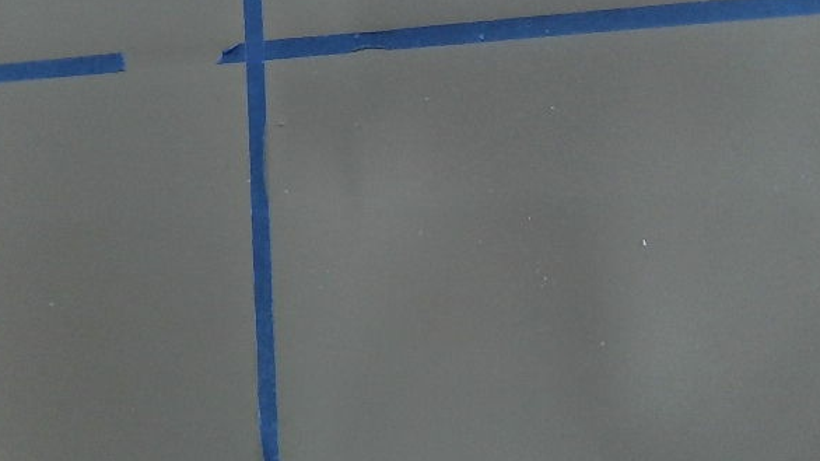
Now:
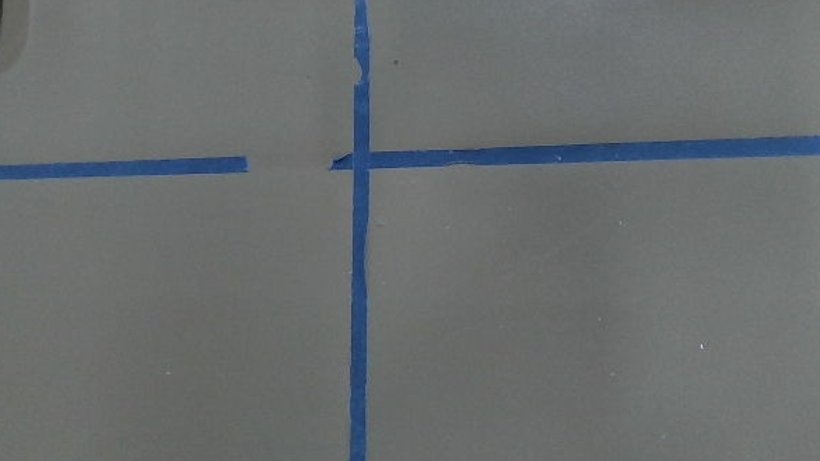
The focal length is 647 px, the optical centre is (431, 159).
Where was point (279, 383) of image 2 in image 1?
[175, 308]
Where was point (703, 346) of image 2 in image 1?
[646, 243]
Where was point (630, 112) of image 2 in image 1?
out of view
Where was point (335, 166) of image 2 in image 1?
[224, 58]
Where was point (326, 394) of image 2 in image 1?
[229, 318]
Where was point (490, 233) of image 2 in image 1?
[405, 128]
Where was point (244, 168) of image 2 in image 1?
[121, 67]
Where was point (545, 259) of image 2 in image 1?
[467, 155]
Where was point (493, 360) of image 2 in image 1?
[412, 271]
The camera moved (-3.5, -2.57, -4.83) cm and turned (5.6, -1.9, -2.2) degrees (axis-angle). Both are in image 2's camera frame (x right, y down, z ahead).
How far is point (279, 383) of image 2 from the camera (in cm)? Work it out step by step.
Same point in image 1: (175, 308)
Lens distortion: small
Corrected for the turn = (175, 308) rotated by (-5.6, 1.9, 2.2) degrees = (186, 364)
Shift in x = 186 - 279 = -93 px
Pixels from centre = 186 - 431 = -245 px
Depth = (focal length * move right - pixels from centre * move ahead) / shift = (647 * (-3.5) - (-245) * (-4.83)) / (-93) = (-2264.5 - 1183.35) / (-93) = -3447.85 / (-93) = 37.1 cm
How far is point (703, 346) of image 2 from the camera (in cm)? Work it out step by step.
Same point in image 1: (646, 243)
Lens distortion: small
Corrected for the turn = (646, 243) rotated by (-5.6, 1.9, 2.2) degrees = (670, 319)
Shift in x = 670 - 703 = -33 px
Pixels from centre = 670 - 431 = 239 px
Depth = (focal length * move right - pixels from centre * move ahead) / shift = (647 * (-3.5) - 239 * (-4.83)) / (-33) = (-2264.5 - (-1154.37)) / (-33) = -1110.13 / (-33) = 33.6 cm
